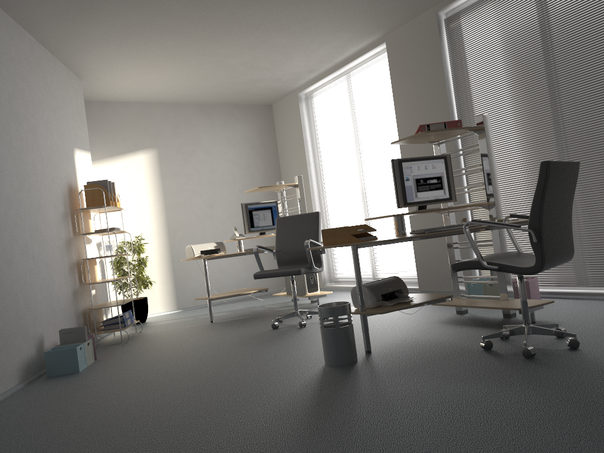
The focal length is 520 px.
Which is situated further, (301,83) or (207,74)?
(301,83)

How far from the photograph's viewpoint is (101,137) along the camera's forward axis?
704 centimetres

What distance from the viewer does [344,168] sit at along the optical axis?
7.28 m

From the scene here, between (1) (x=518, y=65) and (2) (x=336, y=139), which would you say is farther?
(2) (x=336, y=139)

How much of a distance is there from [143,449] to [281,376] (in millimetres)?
1071

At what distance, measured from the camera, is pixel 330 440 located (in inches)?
81.6

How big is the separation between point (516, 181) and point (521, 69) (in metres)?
1.01

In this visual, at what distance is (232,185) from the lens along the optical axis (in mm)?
7968

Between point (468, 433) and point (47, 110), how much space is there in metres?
4.71

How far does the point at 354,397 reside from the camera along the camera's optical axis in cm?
256

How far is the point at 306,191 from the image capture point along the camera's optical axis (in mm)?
7838

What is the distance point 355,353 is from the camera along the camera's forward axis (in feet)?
10.6

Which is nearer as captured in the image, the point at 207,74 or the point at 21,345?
the point at 21,345

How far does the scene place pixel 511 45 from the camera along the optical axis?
15.6 ft

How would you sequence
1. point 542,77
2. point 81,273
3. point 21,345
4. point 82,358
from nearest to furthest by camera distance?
point 21,345 → point 82,358 → point 542,77 → point 81,273

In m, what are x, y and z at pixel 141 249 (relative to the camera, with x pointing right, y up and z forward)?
(-2.05, -0.30, 6.66)

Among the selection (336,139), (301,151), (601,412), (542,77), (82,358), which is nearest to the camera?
(601,412)

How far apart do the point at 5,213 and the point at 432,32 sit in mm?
4342

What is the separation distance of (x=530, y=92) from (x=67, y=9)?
13.4 ft

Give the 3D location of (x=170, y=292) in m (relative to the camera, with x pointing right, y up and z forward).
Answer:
(-1.85, -0.92, 7.34)

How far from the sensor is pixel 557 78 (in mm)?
4426

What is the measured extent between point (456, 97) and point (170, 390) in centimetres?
398

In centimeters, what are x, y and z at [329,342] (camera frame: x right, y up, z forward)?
(17, -72, 321)
